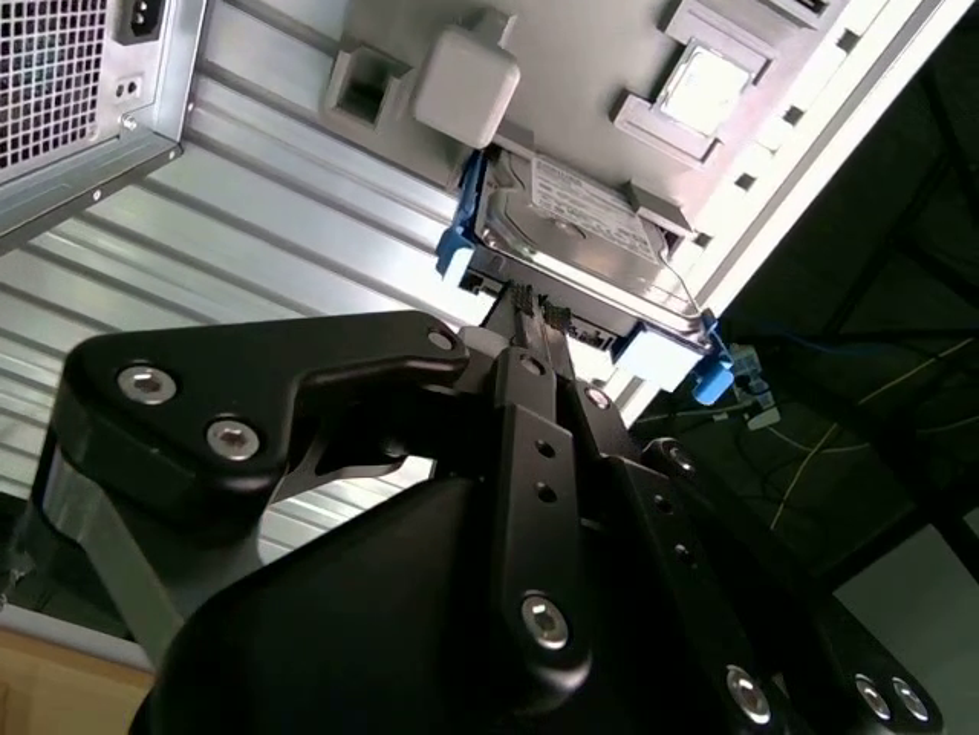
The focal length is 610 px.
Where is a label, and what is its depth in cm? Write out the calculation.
Position in the image: (569, 198)
Opposite edges: (532, 180), (644, 233)
Size in the image = √((644 − 532)² + (233 − 180)²) = 124 px
True size ≈ 5.9 cm
Depth = focal length × true size ÷ size in the image = 610 × 5.9 ÷ 124 = 29.0 cm
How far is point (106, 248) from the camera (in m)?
0.384
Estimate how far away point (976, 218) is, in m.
1.077
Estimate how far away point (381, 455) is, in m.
0.106
